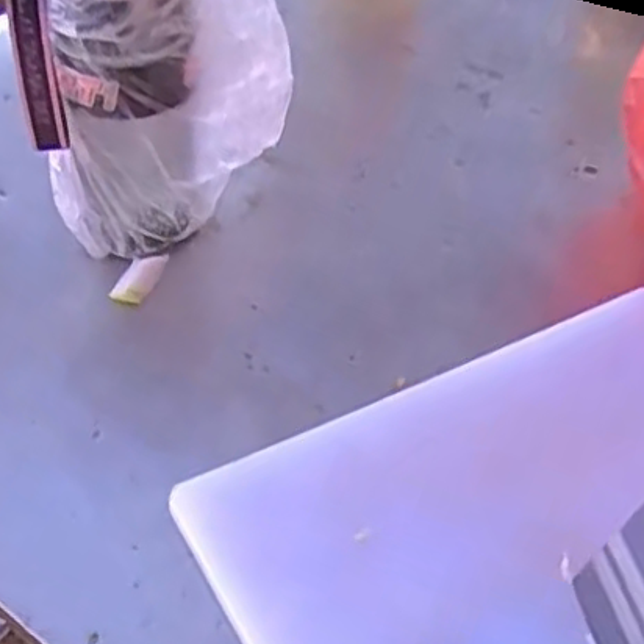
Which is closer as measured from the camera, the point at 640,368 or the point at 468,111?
the point at 640,368

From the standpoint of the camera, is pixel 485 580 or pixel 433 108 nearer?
pixel 485 580

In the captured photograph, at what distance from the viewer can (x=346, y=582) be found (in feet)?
1.435

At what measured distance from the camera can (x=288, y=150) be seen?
26.60 inches

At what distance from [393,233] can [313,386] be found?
0.449ft

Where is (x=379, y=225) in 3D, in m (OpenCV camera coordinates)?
(0.036, -0.061, 0.628)

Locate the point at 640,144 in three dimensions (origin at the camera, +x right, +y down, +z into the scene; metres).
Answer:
(0.190, -0.104, 0.607)

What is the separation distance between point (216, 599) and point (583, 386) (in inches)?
9.00

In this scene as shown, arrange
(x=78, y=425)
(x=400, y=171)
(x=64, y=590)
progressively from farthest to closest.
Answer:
1. (x=400, y=171)
2. (x=78, y=425)
3. (x=64, y=590)

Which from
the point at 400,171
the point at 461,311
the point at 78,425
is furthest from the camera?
the point at 400,171

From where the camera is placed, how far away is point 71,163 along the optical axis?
0.542 m

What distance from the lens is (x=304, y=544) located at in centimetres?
44.4

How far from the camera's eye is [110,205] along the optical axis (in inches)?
22.10

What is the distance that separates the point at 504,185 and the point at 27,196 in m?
0.327

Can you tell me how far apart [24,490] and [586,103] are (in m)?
0.537

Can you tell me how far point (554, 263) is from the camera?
627mm

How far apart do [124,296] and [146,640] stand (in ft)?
0.751

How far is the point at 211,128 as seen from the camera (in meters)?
0.587

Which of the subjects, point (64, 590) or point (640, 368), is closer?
point (64, 590)

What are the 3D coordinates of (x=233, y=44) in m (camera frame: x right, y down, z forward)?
(-0.052, -0.154, 0.543)

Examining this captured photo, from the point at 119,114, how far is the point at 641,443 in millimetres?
329

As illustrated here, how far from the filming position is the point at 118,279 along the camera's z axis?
57.8 centimetres

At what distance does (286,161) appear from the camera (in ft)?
2.191
